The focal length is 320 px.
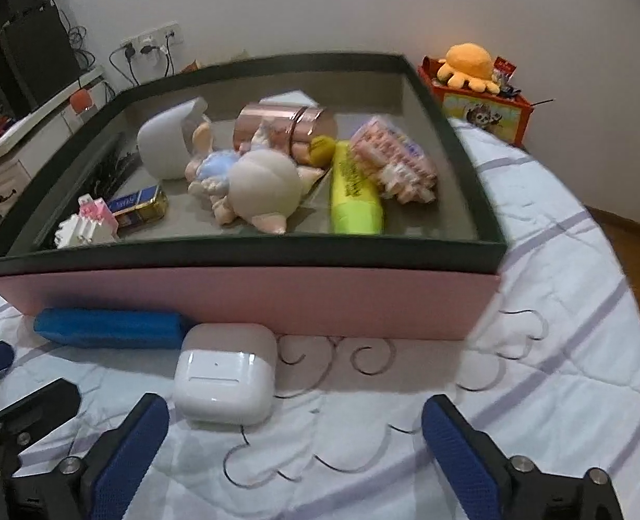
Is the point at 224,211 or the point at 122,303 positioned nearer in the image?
the point at 122,303

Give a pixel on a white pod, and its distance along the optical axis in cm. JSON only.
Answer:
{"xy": [169, 142], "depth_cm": 19.0}

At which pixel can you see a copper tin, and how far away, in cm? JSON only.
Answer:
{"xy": [284, 124], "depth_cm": 17.0}

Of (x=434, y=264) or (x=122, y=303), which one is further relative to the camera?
(x=122, y=303)

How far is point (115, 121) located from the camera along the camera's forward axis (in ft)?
0.84

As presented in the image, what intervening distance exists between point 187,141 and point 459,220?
0.17 m

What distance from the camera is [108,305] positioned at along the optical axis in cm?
12.8

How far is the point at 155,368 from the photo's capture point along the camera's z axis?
13.1 cm

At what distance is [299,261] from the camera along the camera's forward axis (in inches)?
3.99

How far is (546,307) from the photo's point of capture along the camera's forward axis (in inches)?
5.41

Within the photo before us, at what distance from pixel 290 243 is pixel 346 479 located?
86mm

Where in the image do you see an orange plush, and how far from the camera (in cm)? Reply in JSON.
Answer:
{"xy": [469, 64], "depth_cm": 71.2}

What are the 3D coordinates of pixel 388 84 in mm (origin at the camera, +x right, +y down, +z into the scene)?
(64, -159, 255)

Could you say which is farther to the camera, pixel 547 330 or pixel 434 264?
pixel 547 330

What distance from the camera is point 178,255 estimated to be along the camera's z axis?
10.3 cm

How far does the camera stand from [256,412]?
0.11 m

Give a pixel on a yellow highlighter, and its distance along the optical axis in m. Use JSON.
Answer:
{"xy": [352, 189], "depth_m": 0.171}

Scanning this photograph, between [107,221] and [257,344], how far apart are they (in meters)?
0.12

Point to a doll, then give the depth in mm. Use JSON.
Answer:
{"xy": [258, 186], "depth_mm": 152}

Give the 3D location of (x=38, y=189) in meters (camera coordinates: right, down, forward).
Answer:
(-0.209, -0.065, 0.171)

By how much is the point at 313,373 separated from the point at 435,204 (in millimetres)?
111

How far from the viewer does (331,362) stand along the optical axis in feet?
0.42

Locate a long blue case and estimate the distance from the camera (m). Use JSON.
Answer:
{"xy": [112, 328], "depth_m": 0.124}
